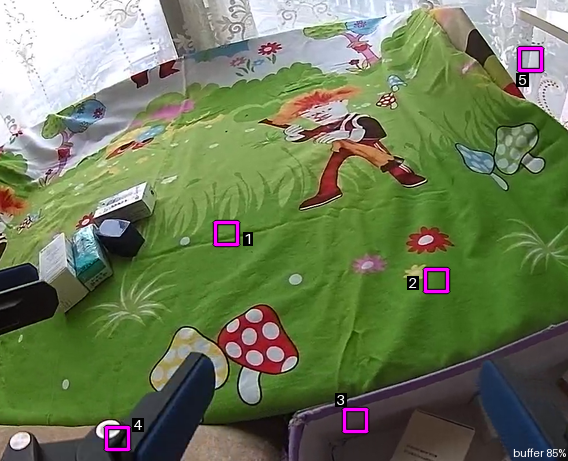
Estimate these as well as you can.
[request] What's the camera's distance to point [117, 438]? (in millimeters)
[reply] 68
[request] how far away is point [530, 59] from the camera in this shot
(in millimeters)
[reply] 548
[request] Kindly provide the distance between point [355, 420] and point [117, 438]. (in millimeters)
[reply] 182
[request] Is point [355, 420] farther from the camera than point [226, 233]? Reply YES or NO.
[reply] NO
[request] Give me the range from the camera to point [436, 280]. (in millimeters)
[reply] 230
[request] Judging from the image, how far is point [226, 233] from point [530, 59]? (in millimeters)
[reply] 696
